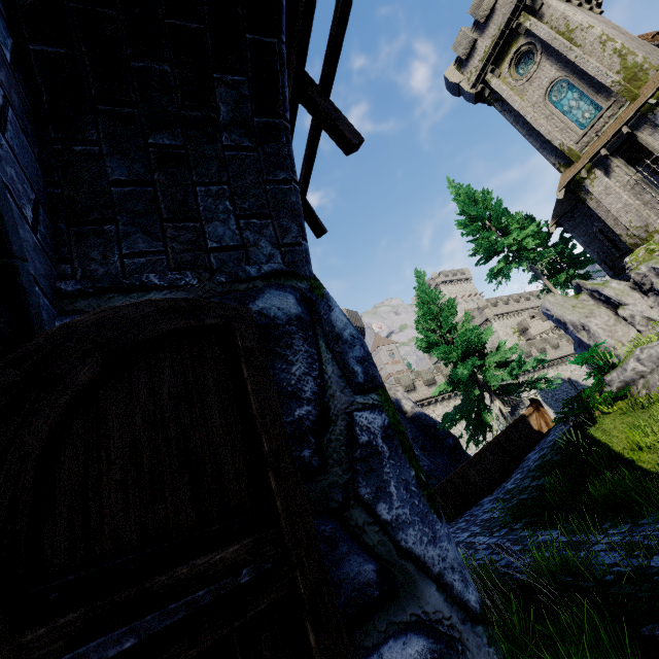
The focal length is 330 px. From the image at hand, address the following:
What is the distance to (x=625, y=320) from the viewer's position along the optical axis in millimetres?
17141

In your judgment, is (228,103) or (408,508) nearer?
(408,508)

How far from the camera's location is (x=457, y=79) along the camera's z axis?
25812 millimetres

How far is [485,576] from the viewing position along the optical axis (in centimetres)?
464

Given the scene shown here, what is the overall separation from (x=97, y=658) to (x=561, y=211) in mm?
30246

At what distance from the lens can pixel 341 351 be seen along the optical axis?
1438mm

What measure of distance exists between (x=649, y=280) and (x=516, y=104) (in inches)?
573

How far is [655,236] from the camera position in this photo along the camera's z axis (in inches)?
679

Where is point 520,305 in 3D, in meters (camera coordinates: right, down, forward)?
(36.38, -4.61, 62.75)

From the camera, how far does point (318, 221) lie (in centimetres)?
423

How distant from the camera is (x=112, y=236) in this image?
4.55 feet

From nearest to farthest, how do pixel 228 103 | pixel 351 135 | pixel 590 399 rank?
pixel 228 103 → pixel 351 135 → pixel 590 399

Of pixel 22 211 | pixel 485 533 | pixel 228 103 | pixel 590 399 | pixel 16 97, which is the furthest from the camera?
pixel 590 399

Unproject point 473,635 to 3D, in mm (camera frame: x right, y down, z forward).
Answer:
(448, 955, 1027)

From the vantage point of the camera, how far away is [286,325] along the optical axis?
143 centimetres

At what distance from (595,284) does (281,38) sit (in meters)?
23.4

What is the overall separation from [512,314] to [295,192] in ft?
225

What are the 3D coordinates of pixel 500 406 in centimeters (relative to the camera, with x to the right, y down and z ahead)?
(804, 360, 1545)

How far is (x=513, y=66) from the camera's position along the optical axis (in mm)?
22672

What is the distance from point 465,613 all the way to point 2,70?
7.70 ft

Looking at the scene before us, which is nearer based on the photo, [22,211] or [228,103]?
[22,211]

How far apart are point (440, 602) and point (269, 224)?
65.2 inches

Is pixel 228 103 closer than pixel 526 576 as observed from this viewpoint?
Yes
